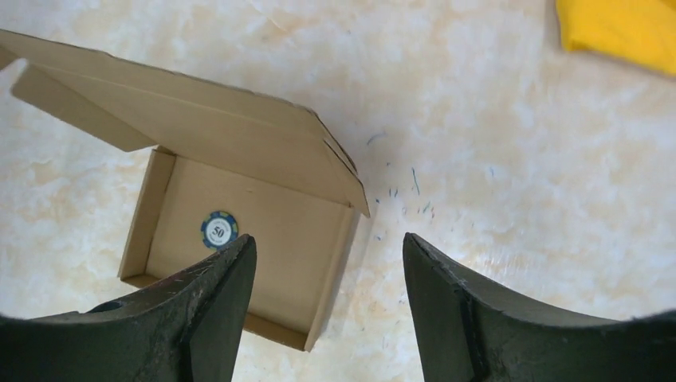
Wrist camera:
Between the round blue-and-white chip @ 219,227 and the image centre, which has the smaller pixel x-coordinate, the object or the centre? The object.
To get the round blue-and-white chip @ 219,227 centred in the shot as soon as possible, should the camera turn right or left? Left.
